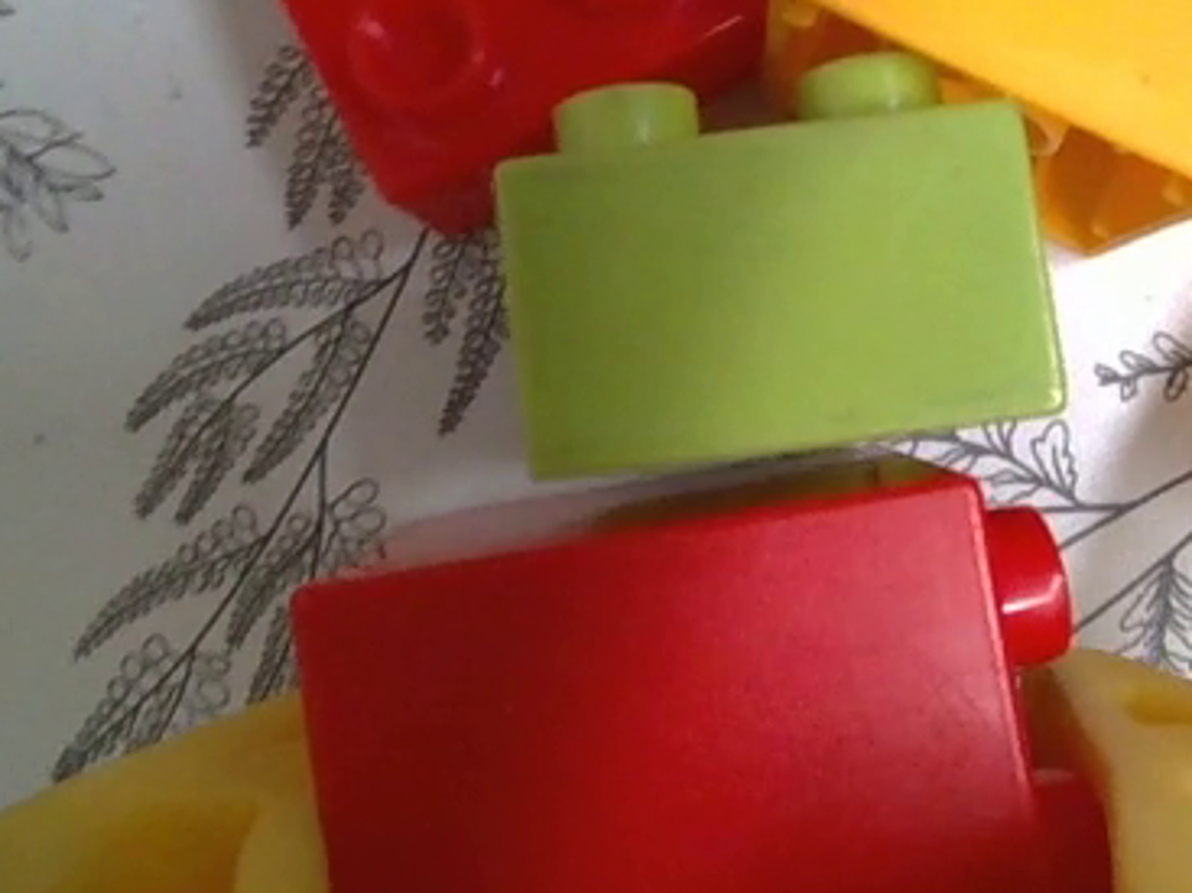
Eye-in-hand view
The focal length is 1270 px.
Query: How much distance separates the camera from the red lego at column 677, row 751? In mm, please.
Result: 72 millimetres
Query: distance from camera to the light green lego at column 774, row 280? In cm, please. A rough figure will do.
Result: 7 centimetres
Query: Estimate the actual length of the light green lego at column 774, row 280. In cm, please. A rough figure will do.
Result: 3 centimetres
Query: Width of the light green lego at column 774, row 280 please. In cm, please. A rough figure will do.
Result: 2 centimetres
